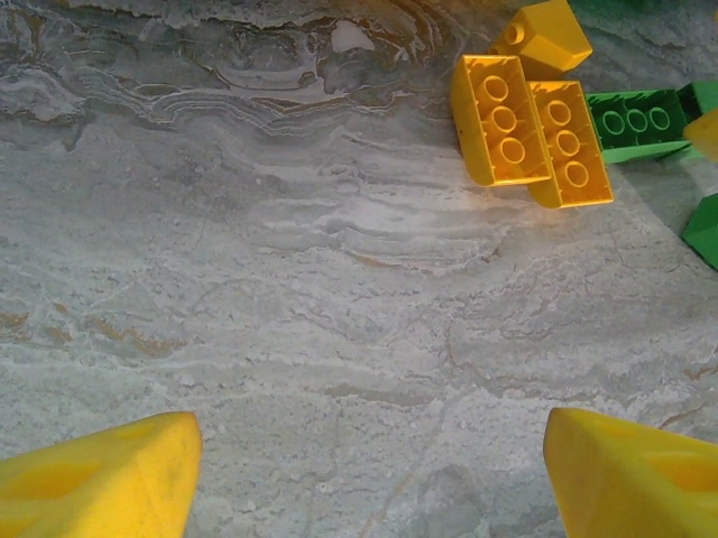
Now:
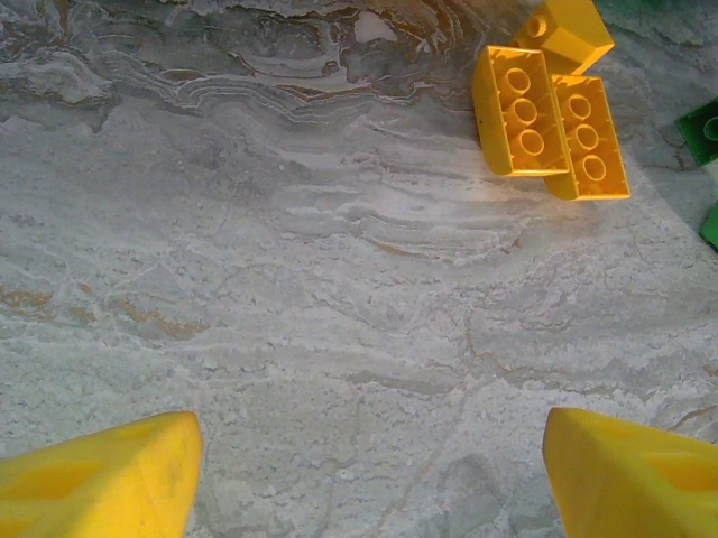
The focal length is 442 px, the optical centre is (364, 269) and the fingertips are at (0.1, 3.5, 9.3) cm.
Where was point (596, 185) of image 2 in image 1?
[579, 191]
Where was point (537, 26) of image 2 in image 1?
[515, 33]
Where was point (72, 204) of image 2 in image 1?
[46, 224]
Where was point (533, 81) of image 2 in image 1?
[511, 87]
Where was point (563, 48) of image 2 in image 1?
[542, 55]
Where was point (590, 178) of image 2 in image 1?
[573, 185]
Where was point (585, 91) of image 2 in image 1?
[563, 96]
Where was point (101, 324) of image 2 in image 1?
[77, 344]
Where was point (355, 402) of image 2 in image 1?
[334, 416]
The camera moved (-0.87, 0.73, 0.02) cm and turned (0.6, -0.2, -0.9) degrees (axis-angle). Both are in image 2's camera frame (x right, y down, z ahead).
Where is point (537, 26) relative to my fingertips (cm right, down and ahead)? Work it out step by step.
Match in image 1: (515, 33)
Lens distortion: small, but the shift is too small to rely on once the turn is undone
Estimated depth ≈ 21.1 cm
Right of the camera ≈ 8.4 cm
Down from the camera ≈ -11.8 cm
Offset = (right, down, depth) - fingertips = (8.4, -11.8, 21.1) - (0.1, 3.5, 9.3) = (8.3, -15.3, 11.8) cm
Between the fingers? no
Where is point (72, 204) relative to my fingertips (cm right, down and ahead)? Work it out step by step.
Match in image 1: (46, 224)
Lens distortion: small
Corrected for the turn = (46, 224) rotated by (-0.6, 0.2, 0.9) degrees = (49, 224)
Disparity in x = 49 - 72 = -23 px
Pixels from centre = 49 - 364 = -315 px
Depth = (focal length × move right - pixels from centre × move ahead) / disparity = (442 × (-0.87) - (-315) × 0.02) / (-23) = (-384.54 - (-6.3)) / (-23) = -378.24 / (-23) = 16.4 cm
Right of the camera ≈ -11.0 cm
Down from the camera ≈ -2.5 cm
Offset = (right, down, depth) - fingertips = (-11.0, -2.5, 16.4) - (0.1, 3.5, 9.3) = (-11.1, -6.0, 7.1) cm
Between the fingers? no
